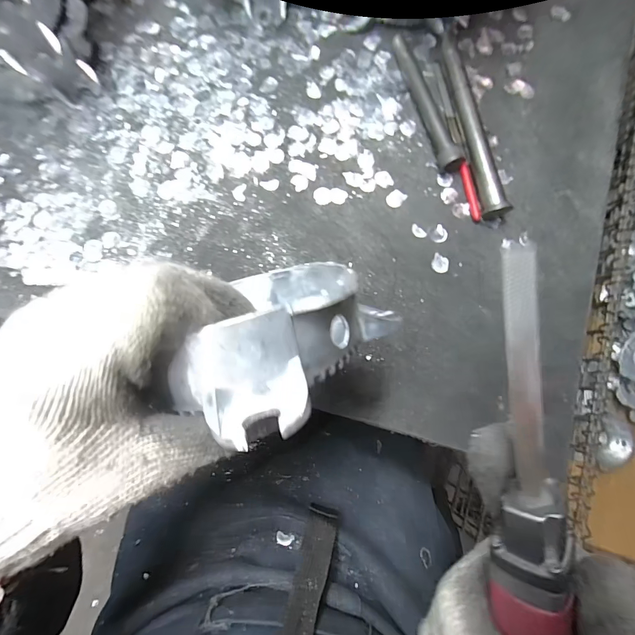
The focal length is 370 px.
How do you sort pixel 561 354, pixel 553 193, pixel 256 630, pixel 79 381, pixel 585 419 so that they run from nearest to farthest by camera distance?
pixel 79 381, pixel 256 630, pixel 561 354, pixel 553 193, pixel 585 419

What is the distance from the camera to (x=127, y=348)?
0.123 metres

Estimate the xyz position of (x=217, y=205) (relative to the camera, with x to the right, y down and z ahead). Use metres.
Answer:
(-0.094, -0.105, 0.344)

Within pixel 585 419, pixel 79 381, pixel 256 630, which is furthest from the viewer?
pixel 585 419

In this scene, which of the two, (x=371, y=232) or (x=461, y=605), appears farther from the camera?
(x=371, y=232)

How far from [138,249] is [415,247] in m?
0.255

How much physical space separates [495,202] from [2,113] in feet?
1.566

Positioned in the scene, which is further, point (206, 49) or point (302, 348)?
point (206, 49)

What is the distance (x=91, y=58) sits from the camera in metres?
0.366

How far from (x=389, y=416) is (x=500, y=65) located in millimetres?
372

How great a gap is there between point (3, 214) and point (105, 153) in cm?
10.8

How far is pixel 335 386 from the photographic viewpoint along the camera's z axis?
0.311 metres

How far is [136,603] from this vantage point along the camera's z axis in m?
0.310

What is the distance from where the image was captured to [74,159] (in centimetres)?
35.3

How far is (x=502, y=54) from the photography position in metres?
0.381

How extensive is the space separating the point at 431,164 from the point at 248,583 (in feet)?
1.307

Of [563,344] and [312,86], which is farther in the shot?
[312,86]

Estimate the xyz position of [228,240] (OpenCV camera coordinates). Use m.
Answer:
(-0.082, -0.071, 0.337)

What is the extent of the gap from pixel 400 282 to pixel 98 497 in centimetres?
26.9

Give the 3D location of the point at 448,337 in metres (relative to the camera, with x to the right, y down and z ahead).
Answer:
(0.116, 0.018, 0.324)

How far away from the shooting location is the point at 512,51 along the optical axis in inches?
15.01

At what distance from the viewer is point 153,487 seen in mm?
153

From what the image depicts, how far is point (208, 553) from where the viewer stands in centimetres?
32.2
